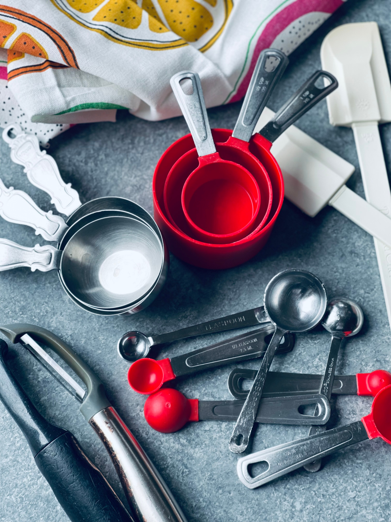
real length of the red plastic measuring spoon at (195, 409)?
Options: 12.6 cm | 8.4 cm | 19.1 cm
Answer: 12.6 cm
What's the end-to-end length of the metal measuring spoon at (286, 315)?
Options: 7.0 cm | 13.7 cm | 5.0 cm | 9.8 cm
Answer: 13.7 cm
Tell me the distance from the viewpoint to the red plastic measuring spoon at (195, 409).
Options: 146.9 cm | 77.2 cm | 40.6 cm | 21.3 cm
Answer: 40.6 cm
Along whichever side is longest, how long is the black handled measuring spoon at (203, 359)?
Options: 16.6 cm | 11.8 cm
Answer: 11.8 cm
